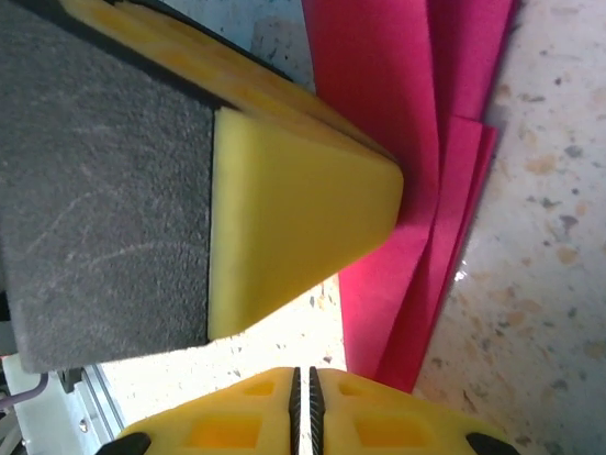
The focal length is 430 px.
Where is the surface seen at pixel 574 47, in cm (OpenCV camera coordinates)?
(3.9, -2.6, 6.1)

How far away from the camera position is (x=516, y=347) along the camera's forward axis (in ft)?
0.24

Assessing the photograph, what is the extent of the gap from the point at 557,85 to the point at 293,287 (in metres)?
0.05

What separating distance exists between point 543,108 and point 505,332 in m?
0.04

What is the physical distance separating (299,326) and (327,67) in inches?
2.64

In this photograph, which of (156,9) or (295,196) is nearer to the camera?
(295,196)

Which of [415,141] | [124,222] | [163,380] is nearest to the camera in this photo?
[124,222]

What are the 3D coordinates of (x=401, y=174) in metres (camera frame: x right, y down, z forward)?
(0.017, -0.009, 0.077)

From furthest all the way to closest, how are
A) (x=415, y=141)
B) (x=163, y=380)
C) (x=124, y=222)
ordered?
(x=163, y=380) > (x=415, y=141) > (x=124, y=222)

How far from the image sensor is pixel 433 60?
0.245ft

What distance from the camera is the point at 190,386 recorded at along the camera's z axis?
178 millimetres

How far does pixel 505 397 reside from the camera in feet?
0.25

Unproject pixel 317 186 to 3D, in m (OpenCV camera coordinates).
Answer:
(0.002, -0.006, 0.063)

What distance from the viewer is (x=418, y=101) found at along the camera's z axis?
7.7 cm

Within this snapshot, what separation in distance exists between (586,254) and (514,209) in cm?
1.2

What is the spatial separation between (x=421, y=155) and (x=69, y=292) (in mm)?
62

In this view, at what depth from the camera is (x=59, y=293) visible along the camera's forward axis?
63 millimetres

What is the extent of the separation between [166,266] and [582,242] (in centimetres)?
6.1

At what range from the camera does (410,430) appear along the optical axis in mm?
69

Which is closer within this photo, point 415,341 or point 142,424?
point 142,424

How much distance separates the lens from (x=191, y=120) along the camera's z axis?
5.2 cm

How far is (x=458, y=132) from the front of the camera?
7.3 centimetres

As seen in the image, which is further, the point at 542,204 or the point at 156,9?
the point at 156,9
